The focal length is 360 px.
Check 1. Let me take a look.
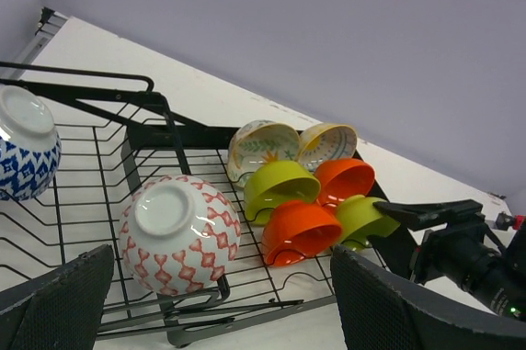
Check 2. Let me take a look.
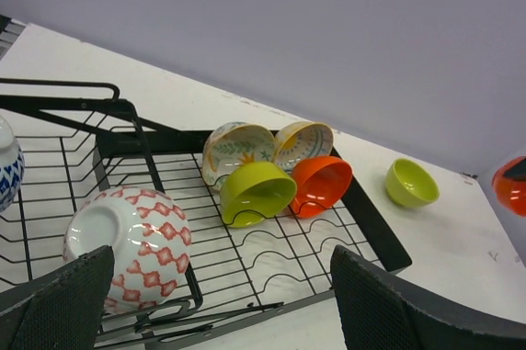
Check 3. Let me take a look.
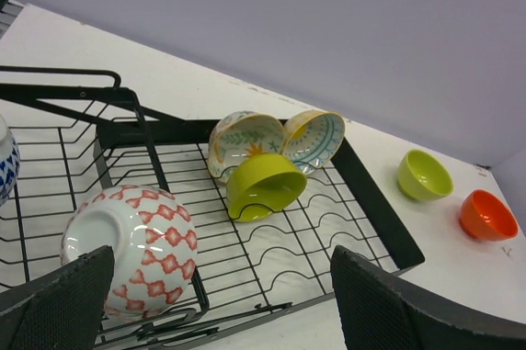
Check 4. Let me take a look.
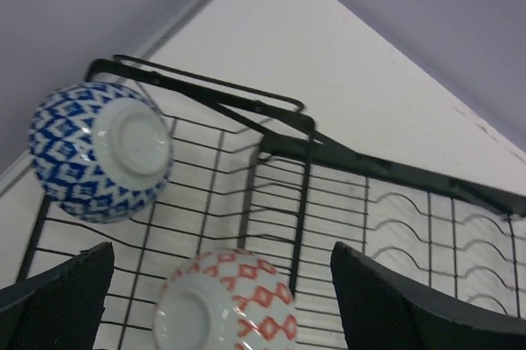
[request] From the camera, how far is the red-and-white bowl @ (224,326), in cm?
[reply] about 22.8 cm
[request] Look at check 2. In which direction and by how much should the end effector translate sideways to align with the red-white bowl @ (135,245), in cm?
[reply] left 6.7 cm
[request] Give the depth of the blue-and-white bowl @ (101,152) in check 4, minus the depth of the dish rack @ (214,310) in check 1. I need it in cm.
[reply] -7.9 cm
